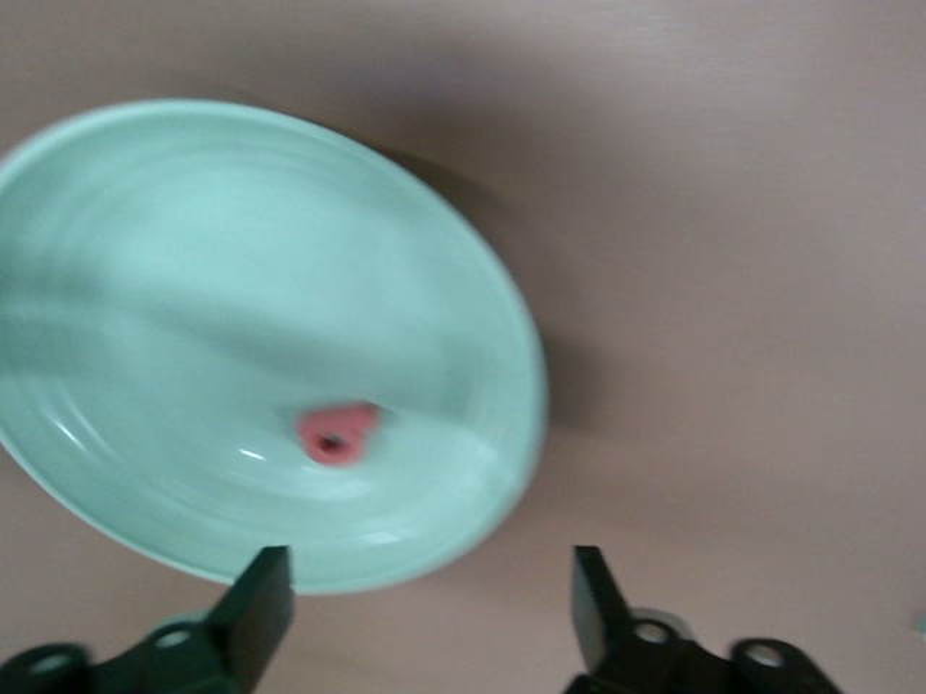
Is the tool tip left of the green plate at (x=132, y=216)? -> No.
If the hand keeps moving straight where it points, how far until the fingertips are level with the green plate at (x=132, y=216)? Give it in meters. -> 0.027 meters.
